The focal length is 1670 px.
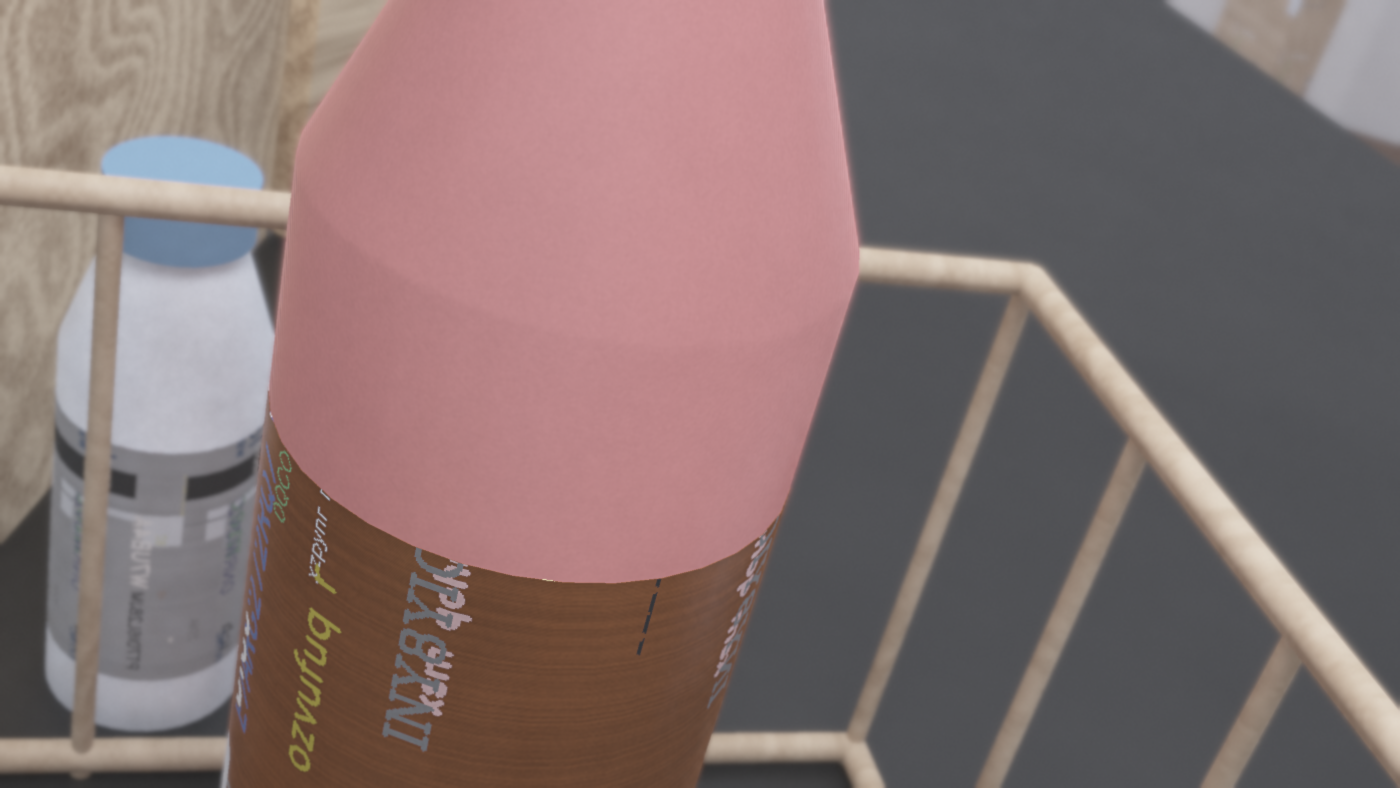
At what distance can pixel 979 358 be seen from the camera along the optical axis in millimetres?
618

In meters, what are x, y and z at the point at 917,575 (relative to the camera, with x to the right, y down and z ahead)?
(0.050, 0.042, 0.385)

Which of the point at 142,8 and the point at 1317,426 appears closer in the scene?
the point at 142,8

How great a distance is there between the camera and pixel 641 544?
211 mm

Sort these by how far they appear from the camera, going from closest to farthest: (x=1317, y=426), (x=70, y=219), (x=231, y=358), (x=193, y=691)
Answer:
(x=231, y=358), (x=193, y=691), (x=70, y=219), (x=1317, y=426)

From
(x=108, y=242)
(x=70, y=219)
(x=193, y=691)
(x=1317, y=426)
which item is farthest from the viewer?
(x=1317, y=426)

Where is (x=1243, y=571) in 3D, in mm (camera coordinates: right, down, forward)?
(88, 29, 271)

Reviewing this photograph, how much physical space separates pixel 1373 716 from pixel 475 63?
158mm

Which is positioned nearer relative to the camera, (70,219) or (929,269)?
(929,269)

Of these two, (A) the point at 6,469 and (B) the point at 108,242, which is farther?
(A) the point at 6,469

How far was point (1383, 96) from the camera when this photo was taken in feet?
9.834

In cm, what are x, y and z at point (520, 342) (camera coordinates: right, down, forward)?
(-2.1, -0.6, 19.2)

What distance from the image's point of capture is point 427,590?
21.3cm

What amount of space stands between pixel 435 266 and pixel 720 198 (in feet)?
0.111

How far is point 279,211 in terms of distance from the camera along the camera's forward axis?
294 millimetres

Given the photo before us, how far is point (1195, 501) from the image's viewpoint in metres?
0.284

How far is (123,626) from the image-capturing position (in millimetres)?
356

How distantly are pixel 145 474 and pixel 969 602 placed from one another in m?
0.247

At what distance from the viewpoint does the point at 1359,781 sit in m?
0.459

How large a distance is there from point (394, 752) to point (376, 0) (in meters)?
0.374

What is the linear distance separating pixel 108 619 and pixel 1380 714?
25.2cm

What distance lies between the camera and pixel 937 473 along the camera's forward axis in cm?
54.3

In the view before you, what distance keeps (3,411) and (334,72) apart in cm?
19.3
